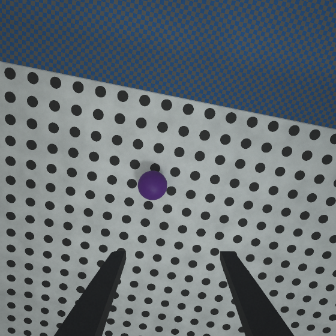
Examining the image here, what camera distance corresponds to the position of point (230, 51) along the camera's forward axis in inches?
43.53

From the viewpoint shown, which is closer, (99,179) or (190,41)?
(99,179)

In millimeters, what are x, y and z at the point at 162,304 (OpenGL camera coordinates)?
(-14, -337, -477)

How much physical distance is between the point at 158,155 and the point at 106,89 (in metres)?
0.16

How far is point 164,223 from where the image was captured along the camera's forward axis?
424 mm

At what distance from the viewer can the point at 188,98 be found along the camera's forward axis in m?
1.17

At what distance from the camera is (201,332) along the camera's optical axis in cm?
49.7

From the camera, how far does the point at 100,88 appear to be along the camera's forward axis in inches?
14.11

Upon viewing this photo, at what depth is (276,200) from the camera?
0.41 metres

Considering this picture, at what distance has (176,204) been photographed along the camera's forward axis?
1.355 feet

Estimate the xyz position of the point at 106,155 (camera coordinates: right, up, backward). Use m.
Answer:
(-0.124, 0.025, -0.389)

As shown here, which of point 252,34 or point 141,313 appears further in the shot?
point 252,34

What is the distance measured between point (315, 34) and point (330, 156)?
1.12 metres

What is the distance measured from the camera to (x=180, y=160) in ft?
1.28

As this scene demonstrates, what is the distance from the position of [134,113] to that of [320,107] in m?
1.30

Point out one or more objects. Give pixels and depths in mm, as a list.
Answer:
- ball [152,185]: 345 mm

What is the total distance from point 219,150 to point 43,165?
14.05 inches
